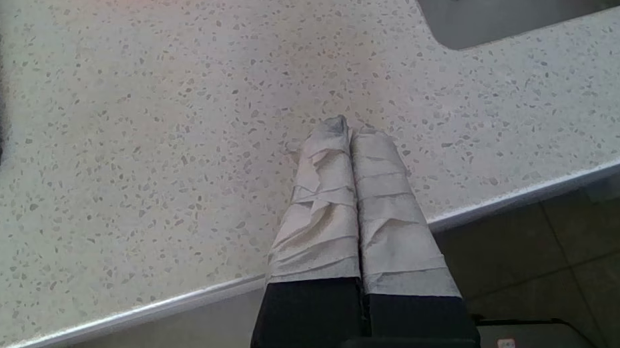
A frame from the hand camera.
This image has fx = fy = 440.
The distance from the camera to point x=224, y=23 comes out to 288 mm.
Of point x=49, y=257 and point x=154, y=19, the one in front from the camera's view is point x=49, y=257.
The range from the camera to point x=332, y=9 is 293 mm.
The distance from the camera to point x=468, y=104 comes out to 265 mm.
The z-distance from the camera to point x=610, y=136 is 258 mm.
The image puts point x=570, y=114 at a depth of 263 mm.
